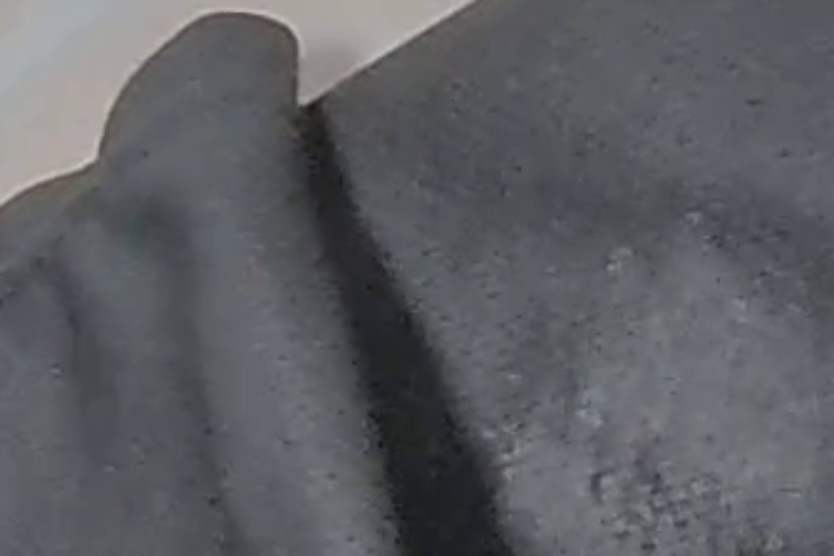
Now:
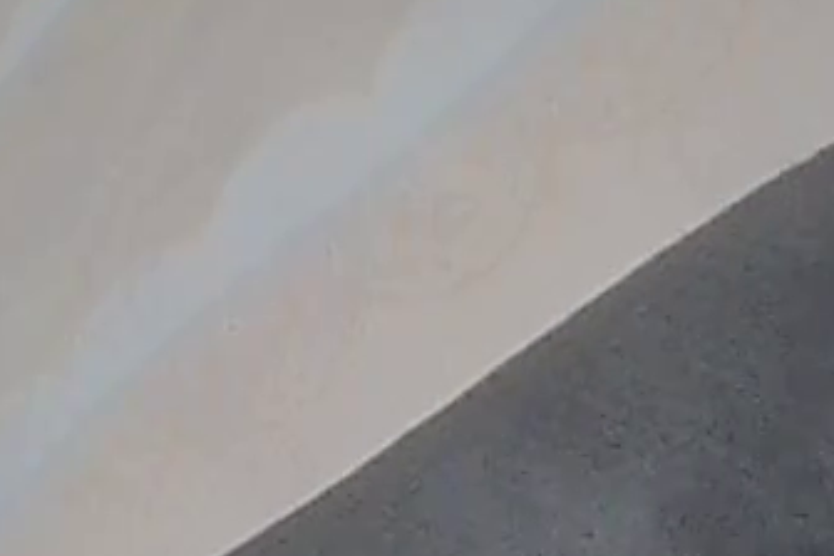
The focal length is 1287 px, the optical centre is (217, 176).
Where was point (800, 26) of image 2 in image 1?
out of view
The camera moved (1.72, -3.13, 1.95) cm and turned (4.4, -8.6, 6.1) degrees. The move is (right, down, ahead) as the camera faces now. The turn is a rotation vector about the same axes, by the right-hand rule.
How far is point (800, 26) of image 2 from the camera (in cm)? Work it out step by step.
Same point in image 1: out of view, so can't triangulate
Depth ≈ 12.4 cm
